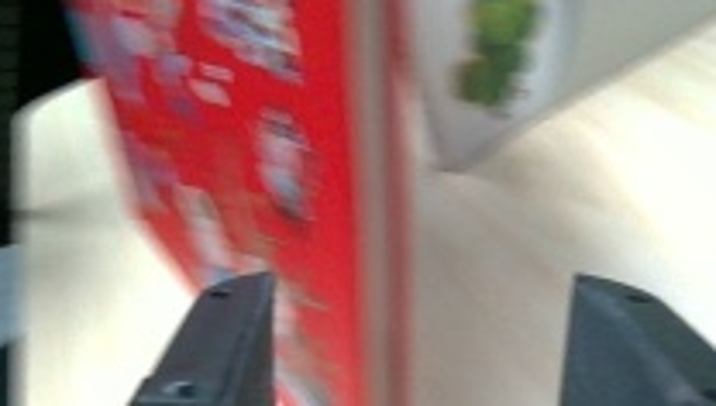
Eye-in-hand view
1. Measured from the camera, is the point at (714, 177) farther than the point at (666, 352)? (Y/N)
Y
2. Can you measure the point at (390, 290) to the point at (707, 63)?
274 millimeters
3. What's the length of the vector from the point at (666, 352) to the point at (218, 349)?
48 millimeters
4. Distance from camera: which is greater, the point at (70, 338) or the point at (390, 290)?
the point at (70, 338)
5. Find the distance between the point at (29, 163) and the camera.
497 millimeters
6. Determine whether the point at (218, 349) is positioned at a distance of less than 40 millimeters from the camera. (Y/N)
N
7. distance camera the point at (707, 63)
364 millimeters
